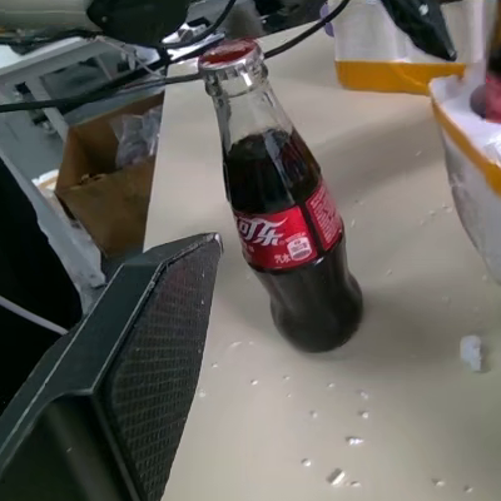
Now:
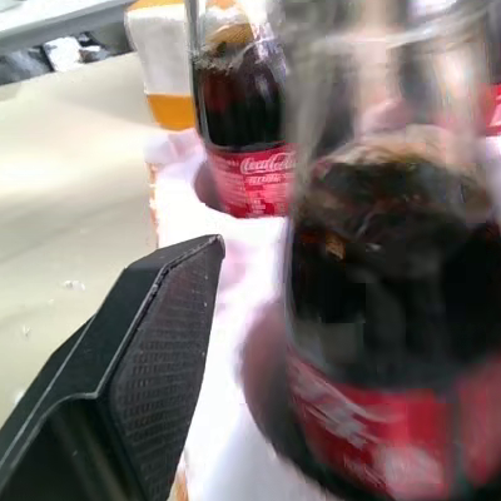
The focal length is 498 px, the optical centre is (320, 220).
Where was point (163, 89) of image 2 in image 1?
[354, 57]
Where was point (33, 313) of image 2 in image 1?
hidden
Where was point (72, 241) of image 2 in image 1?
hidden
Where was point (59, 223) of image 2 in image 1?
hidden
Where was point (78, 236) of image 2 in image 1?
hidden
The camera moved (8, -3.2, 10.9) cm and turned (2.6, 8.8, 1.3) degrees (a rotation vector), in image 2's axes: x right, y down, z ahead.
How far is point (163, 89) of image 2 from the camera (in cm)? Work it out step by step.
Match in image 1: (354, 57)
Lens distortion: small
Corrected for the turn = (354, 57) rotated by (-2.6, -8.8, -1.3) degrees = (274, 82)
Parallax in x = 274 − 163 = 111 px
Pixels from centre = 274 − 320 = -46 px
Depth = (focal length × move right − pixels from centre × move ahead) / parallax = (498 × 8 − (-46) × 10.9) / 111 = (3984 − (-501.4)) / 111 = 4485.4 / 111 = 40.4 cm
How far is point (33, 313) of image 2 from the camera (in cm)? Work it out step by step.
Match in image 1: hidden, so can't triangulate
Estimated depth ≈ 27.1 cm
